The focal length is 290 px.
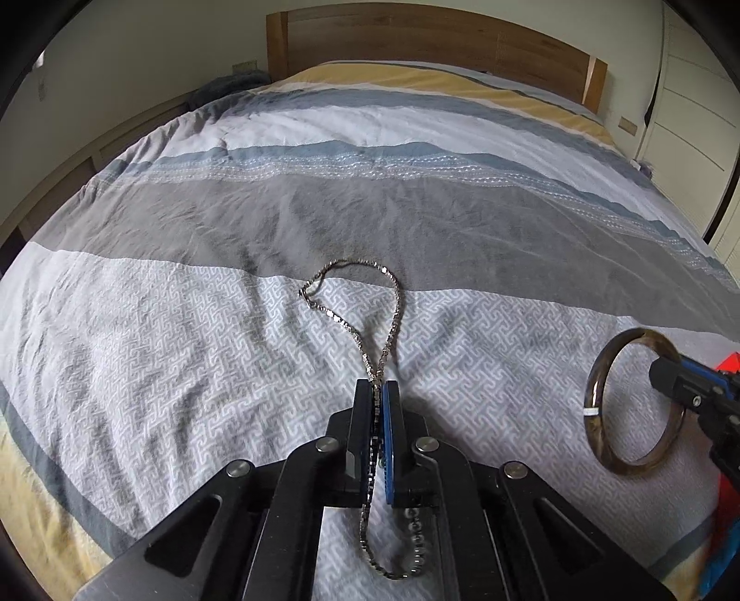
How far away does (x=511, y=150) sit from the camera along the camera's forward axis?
0.364 m

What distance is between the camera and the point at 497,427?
113 millimetres

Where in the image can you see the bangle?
(596, 393)

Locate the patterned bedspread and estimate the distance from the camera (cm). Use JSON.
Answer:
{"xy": [184, 347], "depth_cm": 13.4}

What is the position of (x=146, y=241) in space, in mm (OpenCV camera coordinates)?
(-215, -69, 195)

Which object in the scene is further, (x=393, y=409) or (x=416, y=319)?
(x=416, y=319)

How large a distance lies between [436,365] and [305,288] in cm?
8.6

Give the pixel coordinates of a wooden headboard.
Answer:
(416,41)

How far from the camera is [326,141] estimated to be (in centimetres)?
34.1

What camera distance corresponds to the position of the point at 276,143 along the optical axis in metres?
0.346

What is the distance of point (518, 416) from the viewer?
116mm

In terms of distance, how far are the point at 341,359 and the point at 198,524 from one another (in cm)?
9.9

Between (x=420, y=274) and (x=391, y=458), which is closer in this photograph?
(x=391, y=458)

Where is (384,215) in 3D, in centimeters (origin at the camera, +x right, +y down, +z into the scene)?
(0.6, -7.8, 21.4)

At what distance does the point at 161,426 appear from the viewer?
4.07 inches

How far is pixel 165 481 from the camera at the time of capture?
8.7cm

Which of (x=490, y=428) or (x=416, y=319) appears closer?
(x=490, y=428)

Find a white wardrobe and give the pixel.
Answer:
[684, 93]

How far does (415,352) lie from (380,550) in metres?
0.093

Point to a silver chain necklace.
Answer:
[351, 323]

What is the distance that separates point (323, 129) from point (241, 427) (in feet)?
1.447

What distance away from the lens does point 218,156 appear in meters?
0.324
